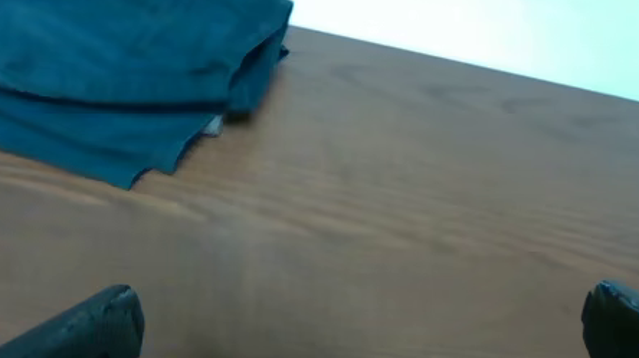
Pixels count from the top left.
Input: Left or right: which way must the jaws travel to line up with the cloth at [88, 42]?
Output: left
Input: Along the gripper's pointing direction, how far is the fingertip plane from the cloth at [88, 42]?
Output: 10.9 in
